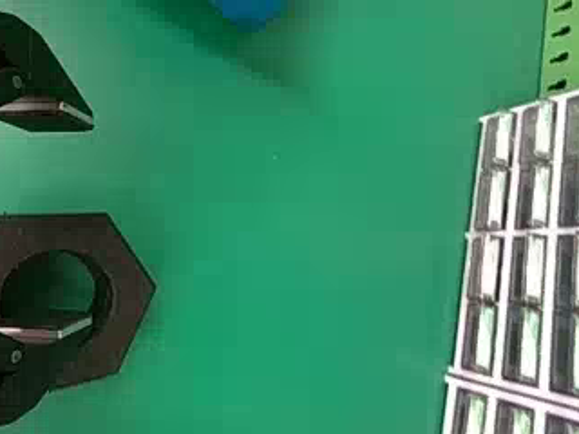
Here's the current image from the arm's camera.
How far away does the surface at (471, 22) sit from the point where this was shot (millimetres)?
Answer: Roughly 545 mm.
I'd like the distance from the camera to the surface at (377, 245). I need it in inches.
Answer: Roughly 16 in.
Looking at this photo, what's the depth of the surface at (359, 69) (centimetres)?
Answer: Roughly 40 cm.
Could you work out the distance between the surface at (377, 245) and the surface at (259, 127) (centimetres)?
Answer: Roughly 17 cm.
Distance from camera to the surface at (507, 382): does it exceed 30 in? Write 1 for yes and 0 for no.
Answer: 0
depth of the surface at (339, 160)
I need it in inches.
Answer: Roughly 15 in.
